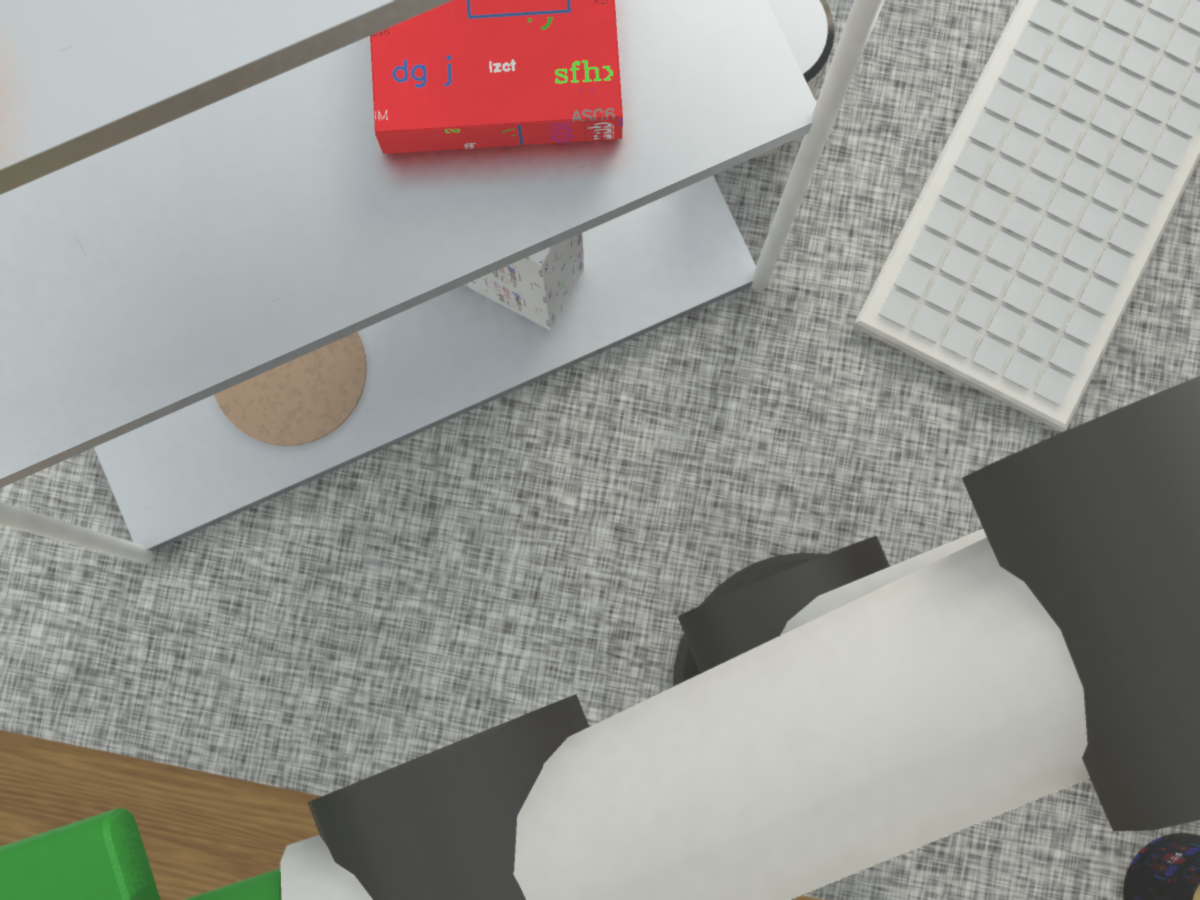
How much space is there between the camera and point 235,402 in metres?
1.007

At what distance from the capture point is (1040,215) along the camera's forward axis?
3.364 feet

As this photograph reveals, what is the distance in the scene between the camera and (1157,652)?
522 mm

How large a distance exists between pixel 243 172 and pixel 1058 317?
0.487 meters

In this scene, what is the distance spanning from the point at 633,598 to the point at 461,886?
1.289ft

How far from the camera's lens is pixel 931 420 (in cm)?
102.5

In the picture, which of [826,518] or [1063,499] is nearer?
[1063,499]

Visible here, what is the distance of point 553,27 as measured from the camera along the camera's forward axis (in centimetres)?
71.0

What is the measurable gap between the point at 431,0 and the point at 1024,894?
0.699 metres

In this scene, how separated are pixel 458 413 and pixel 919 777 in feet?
1.626

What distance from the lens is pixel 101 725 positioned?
1003mm

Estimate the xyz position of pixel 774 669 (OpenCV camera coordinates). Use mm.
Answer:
(57, 72, 603)

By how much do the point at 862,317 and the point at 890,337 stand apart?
1.9 centimetres

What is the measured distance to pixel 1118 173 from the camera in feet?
3.365

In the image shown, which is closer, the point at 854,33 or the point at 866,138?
the point at 854,33

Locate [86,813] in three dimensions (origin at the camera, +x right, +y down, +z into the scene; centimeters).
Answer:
(-46.6, 33.0, 167.0)

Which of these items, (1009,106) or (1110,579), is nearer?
(1110,579)

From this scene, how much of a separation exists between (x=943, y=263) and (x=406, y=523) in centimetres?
33.0

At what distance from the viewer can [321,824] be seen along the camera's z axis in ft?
2.170

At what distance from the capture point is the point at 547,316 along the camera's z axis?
38.51 inches

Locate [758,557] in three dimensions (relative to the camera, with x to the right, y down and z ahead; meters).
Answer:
(0.087, 0.059, 1.015)

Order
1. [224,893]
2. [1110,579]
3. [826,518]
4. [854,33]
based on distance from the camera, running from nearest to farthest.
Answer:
[1110,579] → [854,33] → [224,893] → [826,518]

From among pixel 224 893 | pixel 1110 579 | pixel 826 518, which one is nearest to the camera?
pixel 1110 579
